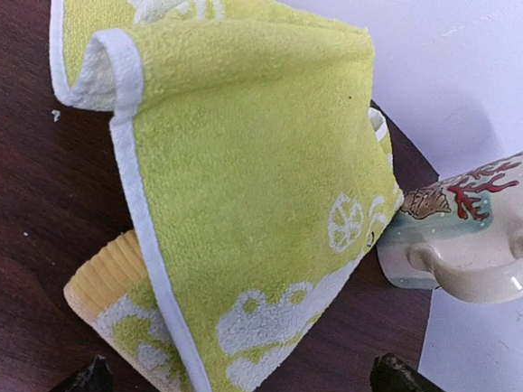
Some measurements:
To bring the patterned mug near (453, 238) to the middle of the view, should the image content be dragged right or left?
Left
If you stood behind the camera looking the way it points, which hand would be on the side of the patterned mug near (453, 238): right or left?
Right
